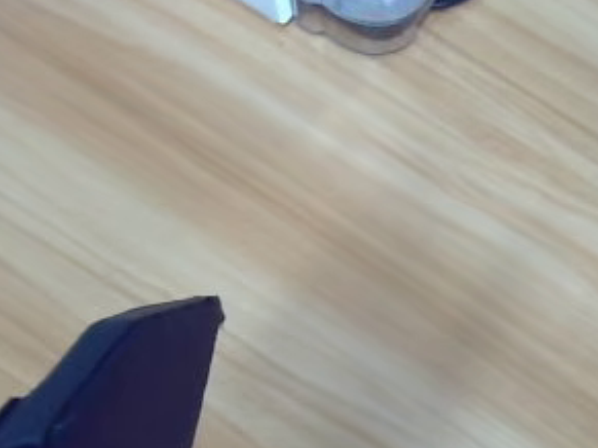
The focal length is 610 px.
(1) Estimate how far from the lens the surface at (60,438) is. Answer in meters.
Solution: Approx. 0.077 m.
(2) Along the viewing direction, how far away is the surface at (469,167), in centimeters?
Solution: Approx. 36.0 cm.
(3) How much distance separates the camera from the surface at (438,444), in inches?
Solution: Approx. 11.9 in.
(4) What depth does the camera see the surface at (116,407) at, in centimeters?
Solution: Approx. 8.9 cm.
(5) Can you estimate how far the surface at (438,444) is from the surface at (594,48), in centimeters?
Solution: Approx. 26.9 cm.
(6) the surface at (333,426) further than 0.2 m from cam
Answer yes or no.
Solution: Yes.
